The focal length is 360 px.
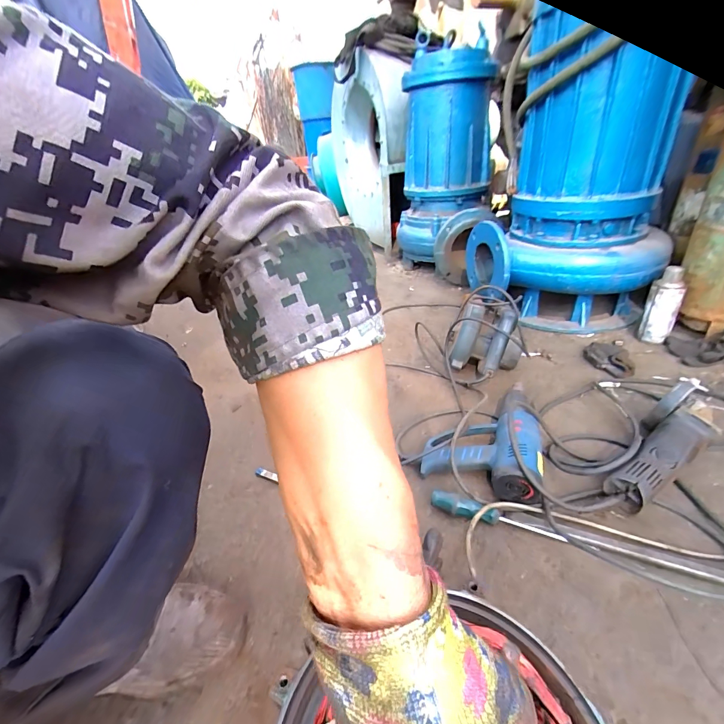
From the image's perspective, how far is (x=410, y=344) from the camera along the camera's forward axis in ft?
3.287

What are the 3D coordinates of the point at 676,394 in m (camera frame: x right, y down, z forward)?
(0.505, 0.052, 0.575)

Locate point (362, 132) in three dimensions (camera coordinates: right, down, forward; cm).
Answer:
(0.4, -110.9, 173.3)

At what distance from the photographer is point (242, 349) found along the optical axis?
20.3 cm

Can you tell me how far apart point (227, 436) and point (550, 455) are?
0.636 meters

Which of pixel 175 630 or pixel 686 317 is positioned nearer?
pixel 175 630

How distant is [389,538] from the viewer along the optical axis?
157 mm

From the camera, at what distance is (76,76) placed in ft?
0.517

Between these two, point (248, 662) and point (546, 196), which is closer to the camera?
point (248, 662)

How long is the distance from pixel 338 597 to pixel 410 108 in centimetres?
148.6

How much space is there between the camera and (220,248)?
194 millimetres

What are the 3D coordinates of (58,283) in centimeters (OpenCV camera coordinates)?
(-16.8, -4.4, 19.8)

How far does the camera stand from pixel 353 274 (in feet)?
0.650

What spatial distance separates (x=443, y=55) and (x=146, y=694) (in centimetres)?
147.3

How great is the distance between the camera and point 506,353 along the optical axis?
0.798 m

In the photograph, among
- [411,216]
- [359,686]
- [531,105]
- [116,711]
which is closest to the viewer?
[359,686]

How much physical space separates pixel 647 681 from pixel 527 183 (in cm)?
98.2

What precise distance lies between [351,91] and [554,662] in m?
1.967

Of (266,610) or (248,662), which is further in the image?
(266,610)

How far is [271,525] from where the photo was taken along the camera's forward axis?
1.861 feet

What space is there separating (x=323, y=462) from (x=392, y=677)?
0.086m

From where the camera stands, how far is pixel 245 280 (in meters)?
0.184

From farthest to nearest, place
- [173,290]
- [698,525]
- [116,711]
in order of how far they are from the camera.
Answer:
[698,525] > [116,711] > [173,290]
